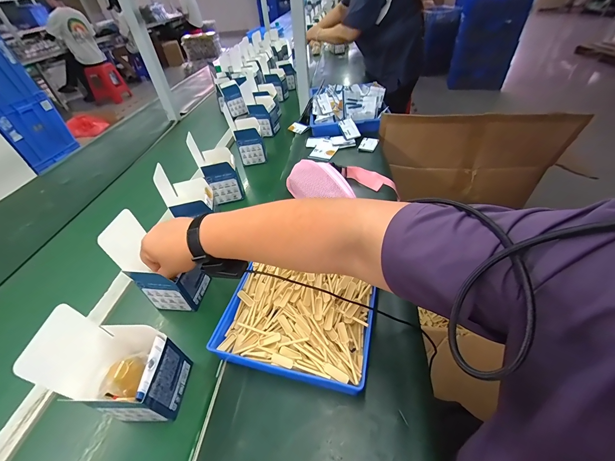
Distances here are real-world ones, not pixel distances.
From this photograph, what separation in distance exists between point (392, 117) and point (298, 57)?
413 mm

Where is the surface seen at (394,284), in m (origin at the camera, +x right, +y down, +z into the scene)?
(0.087, 0.053, 0.270)

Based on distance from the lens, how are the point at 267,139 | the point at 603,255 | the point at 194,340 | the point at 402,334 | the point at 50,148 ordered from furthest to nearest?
the point at 50,148
the point at 267,139
the point at 194,340
the point at 402,334
the point at 603,255

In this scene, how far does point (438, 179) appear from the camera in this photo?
0.998 m

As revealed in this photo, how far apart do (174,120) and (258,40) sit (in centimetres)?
107.7

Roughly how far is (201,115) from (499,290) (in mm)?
1344

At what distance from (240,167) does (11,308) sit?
641 mm

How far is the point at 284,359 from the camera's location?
0.390 metres

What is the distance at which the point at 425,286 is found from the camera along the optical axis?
0.241 m

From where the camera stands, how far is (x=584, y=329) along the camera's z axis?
0.169 m

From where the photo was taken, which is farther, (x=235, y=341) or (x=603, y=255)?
(x=235, y=341)

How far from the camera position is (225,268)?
0.392 m

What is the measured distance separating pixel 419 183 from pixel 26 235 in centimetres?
120.0

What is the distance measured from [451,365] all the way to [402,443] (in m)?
0.240

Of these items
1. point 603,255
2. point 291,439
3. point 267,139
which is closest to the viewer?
point 603,255

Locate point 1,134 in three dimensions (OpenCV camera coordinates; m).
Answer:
(-1.875, -0.588, 1.670)

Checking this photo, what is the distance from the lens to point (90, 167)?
37.74 inches

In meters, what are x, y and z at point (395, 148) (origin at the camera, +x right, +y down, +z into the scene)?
(0.311, -0.291, 0.966)

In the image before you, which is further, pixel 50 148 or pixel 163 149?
pixel 50 148

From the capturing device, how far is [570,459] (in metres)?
0.187

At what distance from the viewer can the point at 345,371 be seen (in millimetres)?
366

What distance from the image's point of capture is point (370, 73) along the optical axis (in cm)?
147.9

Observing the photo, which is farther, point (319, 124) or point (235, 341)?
point (319, 124)
